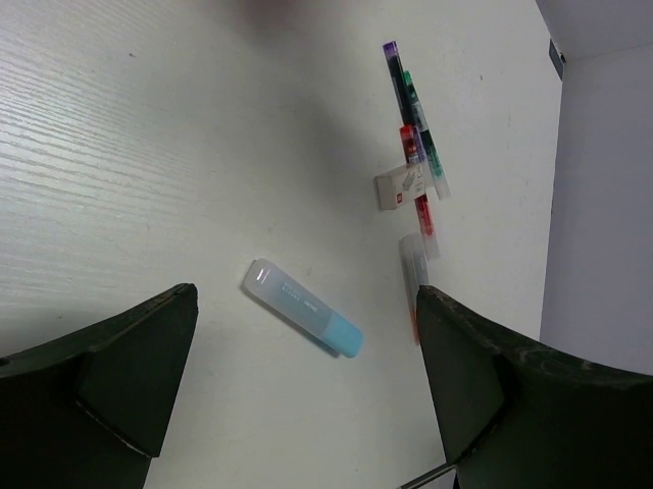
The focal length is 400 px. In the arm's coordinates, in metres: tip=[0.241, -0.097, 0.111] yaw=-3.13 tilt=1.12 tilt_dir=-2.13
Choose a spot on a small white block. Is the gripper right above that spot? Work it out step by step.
Small white block: pixel (401, 188)
Spot straight below the gripper: (168, 275)
Offset right in the picture ≈ 0.205 m
Offset up in the picture ≈ 0.064 m
Picture right, in the arm's axes = (cos(yaw), sin(yaw)) = (cos(-3.13), sin(-3.13)) = (-1.000, -0.012)
Picture up, in the arm's axes = (-sin(yaw), cos(yaw)) = (0.012, -1.000)
Move = offset right × picture right + offset up × picture up = 0.205 × (-1.000, -0.012) + 0.064 × (0.012, -1.000) = (-0.204, -0.066) m
New position = tip + move = (0.241, -0.097) + (-0.204, -0.066) = (0.037, -0.163) m
Distance to move = √((-0.204)² + (-0.066)²) = 0.214 m
Lined up (within 0.02 m)? 0.214 ≥ 0.02, so no
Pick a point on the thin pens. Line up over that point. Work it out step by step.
Thin pens: pixel (414, 112)
Spot straight below the gripper: (168, 275)
Offset right in the picture ≈ 0.237 m
Offset up in the picture ≈ 0.139 m
Picture right, in the arm's axes = (cos(yaw), sin(yaw)) = (cos(-3.13), sin(-3.13)) = (-1.000, -0.012)
Picture up, in the arm's axes = (-sin(yaw), cos(yaw)) = (0.012, -1.000)
Move = offset right × picture right + offset up × picture up = 0.237 × (-1.000, -0.012) + 0.139 × (0.012, -1.000) = (-0.235, -0.142) m
New position = tip + move = (0.241, -0.097) + (-0.235, -0.142) = (0.006, -0.239) m
Distance to move = √((-0.235)² + (-0.142)²) = 0.275 m
Lined up already (within 0.02 m)? 0.275 ≥ 0.02, so no
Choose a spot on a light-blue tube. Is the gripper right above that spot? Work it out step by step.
Light-blue tube: pixel (302, 321)
Spot straight below the gripper: (168, 275)
Offset right in the picture ≈ 0.092 m
Offset up in the picture ≈ -0.037 m
Picture right, in the arm's axes = (cos(yaw), sin(yaw)) = (cos(-3.13), sin(-3.13)) = (-1.000, -0.012)
Picture up, in the arm's axes = (-sin(yaw), cos(yaw)) = (0.012, -1.000)
Move = offset right × picture right + offset up × picture up = 0.092 × (-1.000, -0.012) + (-0.037) × (0.012, -1.000) = (-0.092, 0.036) m
New position = tip + move = (0.241, -0.097) + (-0.092, 0.036) = (0.149, -0.061) m
Distance to move = √((-0.092)² + 0.036²) = 0.099 m
Lined up (within 0.02 m)? 0.099 ≥ 0.02, so no
